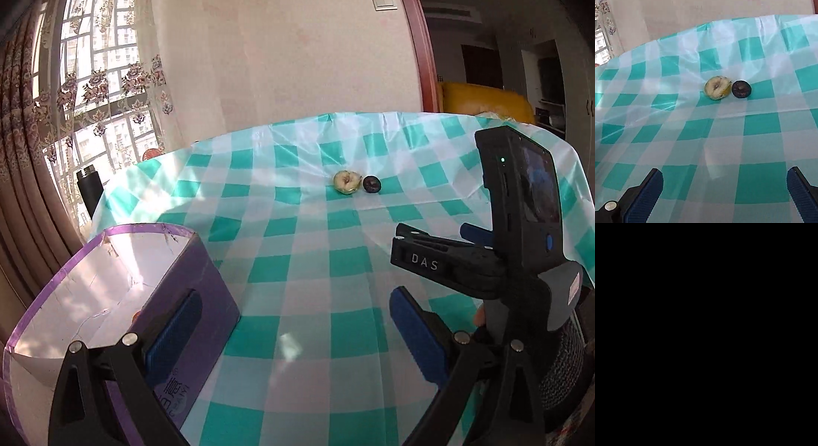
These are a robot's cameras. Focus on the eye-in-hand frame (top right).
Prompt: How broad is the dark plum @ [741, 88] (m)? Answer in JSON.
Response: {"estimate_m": 0.042}

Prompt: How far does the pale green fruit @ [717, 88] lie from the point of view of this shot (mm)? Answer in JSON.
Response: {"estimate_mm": 374}

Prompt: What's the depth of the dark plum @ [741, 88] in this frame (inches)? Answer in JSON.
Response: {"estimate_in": 14.0}

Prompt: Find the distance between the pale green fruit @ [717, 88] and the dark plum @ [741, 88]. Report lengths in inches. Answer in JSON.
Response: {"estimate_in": 2.2}

